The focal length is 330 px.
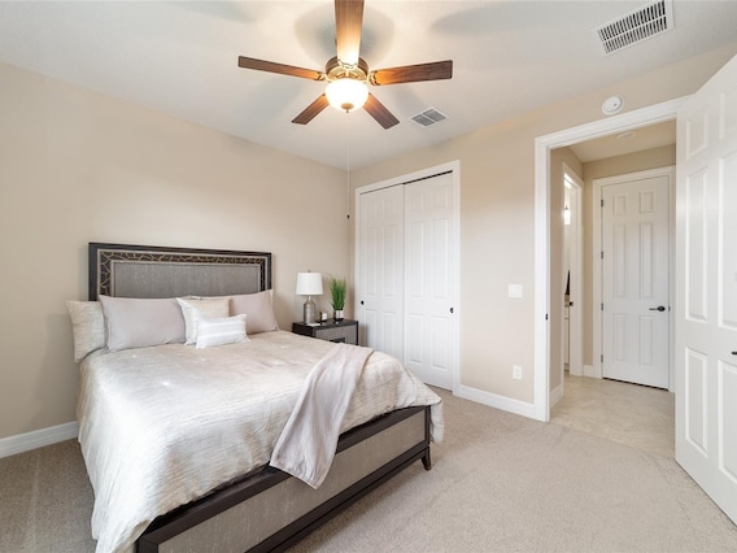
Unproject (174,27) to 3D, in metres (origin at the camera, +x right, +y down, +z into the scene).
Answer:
(-1.17, -1.49, 1.99)

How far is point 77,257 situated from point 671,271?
19.1 feet

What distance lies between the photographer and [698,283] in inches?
79.5

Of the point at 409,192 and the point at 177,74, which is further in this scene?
the point at 409,192

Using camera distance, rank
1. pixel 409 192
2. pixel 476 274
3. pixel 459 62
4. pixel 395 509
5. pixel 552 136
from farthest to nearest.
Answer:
pixel 409 192 > pixel 476 274 > pixel 552 136 > pixel 459 62 > pixel 395 509

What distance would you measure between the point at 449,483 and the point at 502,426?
101 cm

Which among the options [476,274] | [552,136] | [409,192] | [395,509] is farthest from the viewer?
[409,192]

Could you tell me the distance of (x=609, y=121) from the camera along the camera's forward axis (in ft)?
8.52

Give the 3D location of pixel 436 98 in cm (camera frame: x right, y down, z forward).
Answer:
(56, -148, 277)

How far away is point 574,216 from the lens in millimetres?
4450

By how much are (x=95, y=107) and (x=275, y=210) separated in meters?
1.76

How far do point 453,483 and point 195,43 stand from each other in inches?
126

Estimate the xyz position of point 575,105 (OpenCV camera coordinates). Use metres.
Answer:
(1.71, -1.41, 2.76)

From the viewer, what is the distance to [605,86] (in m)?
2.60

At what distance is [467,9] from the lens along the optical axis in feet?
6.06

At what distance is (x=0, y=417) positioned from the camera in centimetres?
230

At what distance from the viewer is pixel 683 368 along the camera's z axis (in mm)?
2182

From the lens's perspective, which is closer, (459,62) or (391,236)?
(459,62)

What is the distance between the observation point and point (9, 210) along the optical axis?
2333 mm

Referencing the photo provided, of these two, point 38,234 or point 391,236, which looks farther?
point 391,236

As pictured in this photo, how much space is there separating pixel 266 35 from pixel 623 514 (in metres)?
3.40

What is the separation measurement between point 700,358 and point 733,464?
564 millimetres

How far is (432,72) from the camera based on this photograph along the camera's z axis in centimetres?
182
